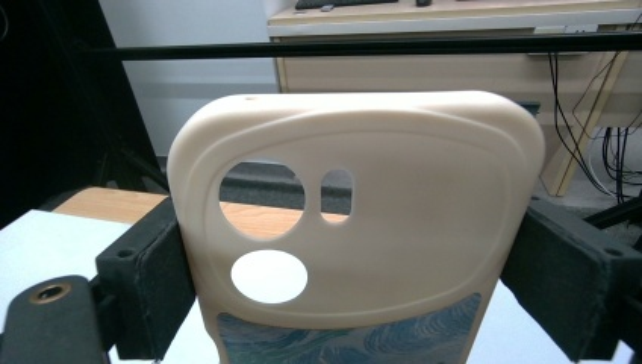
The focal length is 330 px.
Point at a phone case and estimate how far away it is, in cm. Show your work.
Position in the image: (363, 220)
Endpoints: (181, 227), (516, 227)
Size in pixels = 516 - 181 = 335 px
Physical size ~ 7.6 cm
Distance from the camera = focal length * physical size / size in pixels = 330 * 7.6 / 335 = 7.5 cm
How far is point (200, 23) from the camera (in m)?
1.34
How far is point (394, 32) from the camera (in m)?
1.16
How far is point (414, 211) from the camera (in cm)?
7.1
